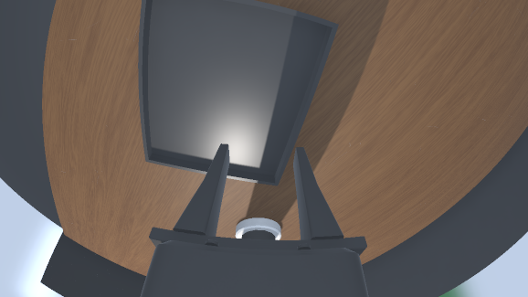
the tray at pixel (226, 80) L/R of the fingertips - Left.
the spot at pixel (192, 83) L/R of the fingertips - Left.
